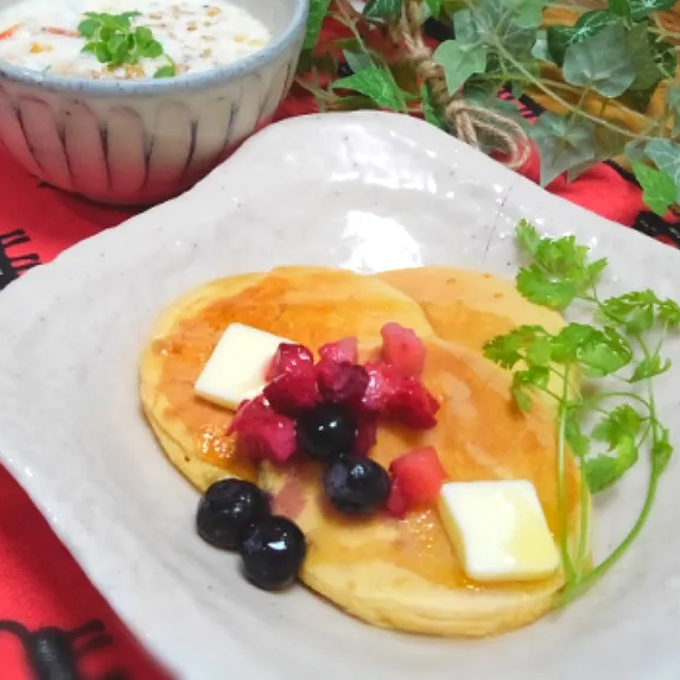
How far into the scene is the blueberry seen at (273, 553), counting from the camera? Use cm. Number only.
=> 31.2
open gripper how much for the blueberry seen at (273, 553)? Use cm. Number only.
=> 1.6
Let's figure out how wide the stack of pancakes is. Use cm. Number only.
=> 11.0
